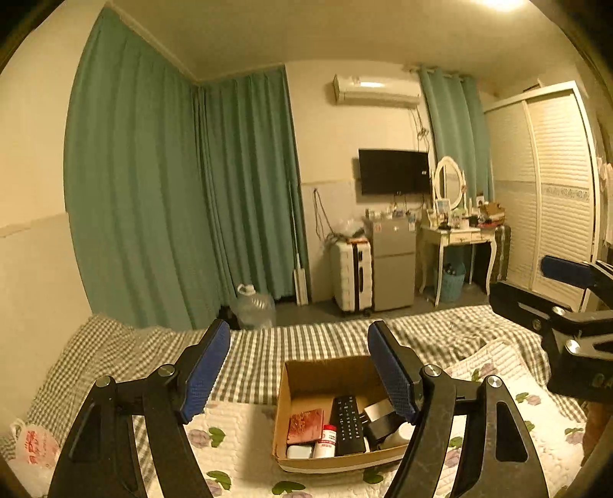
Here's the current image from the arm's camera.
Question: Report the depth value at the spot at pixel (290, 170). (Unit: feet)
Answer: 6.9

Question: Is it the case that the spot at pixel (224, 400) is closer to the camera than the spot at pixel (382, 218)?
Answer: yep

Question: Camera-to-spot at pixel (192, 81) range? (Unit: feet)
Answer: 5.7

Question: From where the camera is, is the spot at pixel (123, 273) the more distant one compared to the spot at pixel (460, 148)?
Answer: nope

Question: Depth of the spot at pixel (309, 223) from the viewer? (Unit: feet)
Answer: 7.2

